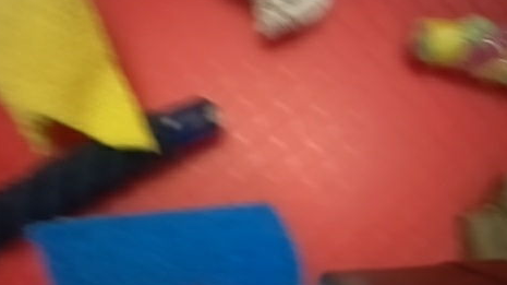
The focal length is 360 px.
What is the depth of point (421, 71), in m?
0.120
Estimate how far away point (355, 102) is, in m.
0.119
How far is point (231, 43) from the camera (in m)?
0.118
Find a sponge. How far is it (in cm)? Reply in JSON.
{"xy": [166, 252], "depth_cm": 10.0}
